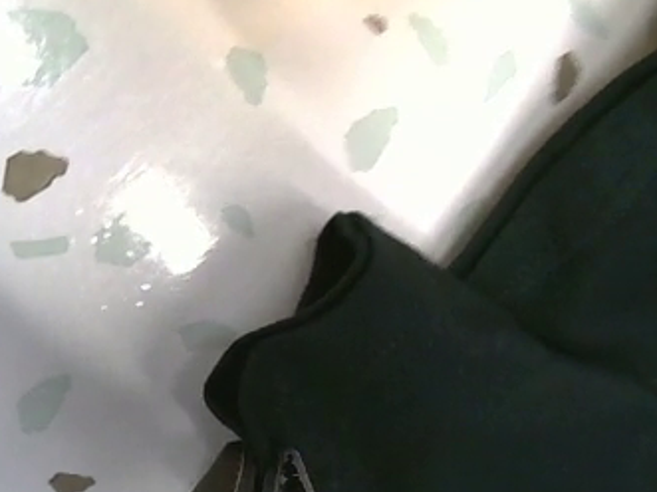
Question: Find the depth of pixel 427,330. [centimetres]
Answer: Its depth is about 17.3 cm.

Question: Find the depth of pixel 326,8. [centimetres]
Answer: Its depth is about 16.8 cm.

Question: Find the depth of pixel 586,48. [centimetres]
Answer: Its depth is about 19.7 cm.

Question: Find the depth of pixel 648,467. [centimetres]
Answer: Its depth is about 20.3 cm.

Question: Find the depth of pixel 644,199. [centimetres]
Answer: Its depth is about 19.5 cm.

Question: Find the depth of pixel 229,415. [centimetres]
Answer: Its depth is about 16.2 cm.

